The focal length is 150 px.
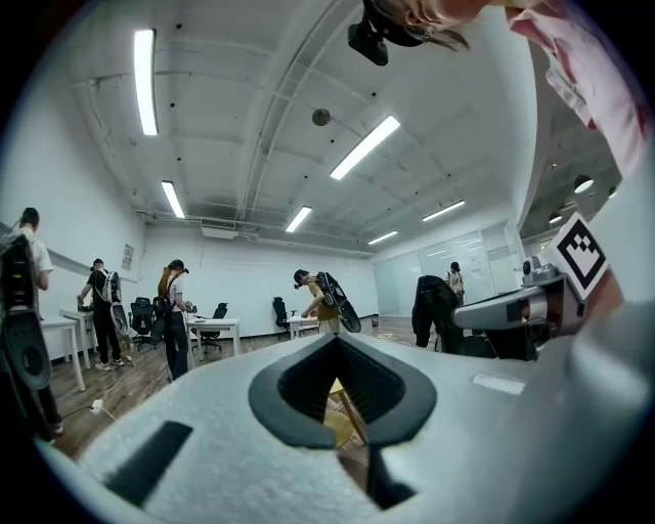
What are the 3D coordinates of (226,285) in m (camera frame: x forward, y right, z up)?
(3.644, -2.700, -0.714)

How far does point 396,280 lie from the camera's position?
17.787 feet

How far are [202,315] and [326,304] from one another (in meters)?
3.460

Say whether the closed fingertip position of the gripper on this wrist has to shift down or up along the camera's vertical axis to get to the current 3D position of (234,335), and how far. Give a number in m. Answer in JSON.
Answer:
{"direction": "down", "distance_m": 1.106}

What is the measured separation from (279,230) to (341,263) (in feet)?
8.139

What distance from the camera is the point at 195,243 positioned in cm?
347.6

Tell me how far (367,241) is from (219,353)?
18.601 feet

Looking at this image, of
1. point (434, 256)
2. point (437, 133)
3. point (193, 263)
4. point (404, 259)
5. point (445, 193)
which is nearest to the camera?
point (437, 133)

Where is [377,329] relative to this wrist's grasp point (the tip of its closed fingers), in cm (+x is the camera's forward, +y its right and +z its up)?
(384.7, 134.2, -191.5)

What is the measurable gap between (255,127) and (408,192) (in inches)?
155.54

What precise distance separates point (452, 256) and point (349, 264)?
353.0 cm

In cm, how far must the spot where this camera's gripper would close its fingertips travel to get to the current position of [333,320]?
200.8

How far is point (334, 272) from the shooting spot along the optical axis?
544.6cm

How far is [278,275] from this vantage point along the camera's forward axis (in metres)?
4.452

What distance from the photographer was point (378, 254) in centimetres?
628.8

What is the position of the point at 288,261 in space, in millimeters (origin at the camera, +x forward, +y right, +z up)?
(4719, -1256, -102)

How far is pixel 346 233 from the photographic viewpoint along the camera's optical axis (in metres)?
5.793

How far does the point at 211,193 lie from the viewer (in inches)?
112.00

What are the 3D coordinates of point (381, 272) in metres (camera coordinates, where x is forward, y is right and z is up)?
(6.011, 2.125, -0.586)

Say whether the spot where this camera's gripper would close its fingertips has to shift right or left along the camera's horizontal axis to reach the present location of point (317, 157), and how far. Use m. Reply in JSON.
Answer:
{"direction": "left", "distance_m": 0.208}

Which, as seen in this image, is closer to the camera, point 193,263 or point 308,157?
point 308,157

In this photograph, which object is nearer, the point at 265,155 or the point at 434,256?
the point at 265,155

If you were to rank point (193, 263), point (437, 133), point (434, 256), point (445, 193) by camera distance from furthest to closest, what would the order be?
point (434, 256)
point (445, 193)
point (193, 263)
point (437, 133)

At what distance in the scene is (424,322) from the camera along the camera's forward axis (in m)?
1.105

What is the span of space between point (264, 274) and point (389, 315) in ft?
15.223

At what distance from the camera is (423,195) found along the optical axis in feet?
12.959

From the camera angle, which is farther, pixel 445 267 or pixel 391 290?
pixel 391 290
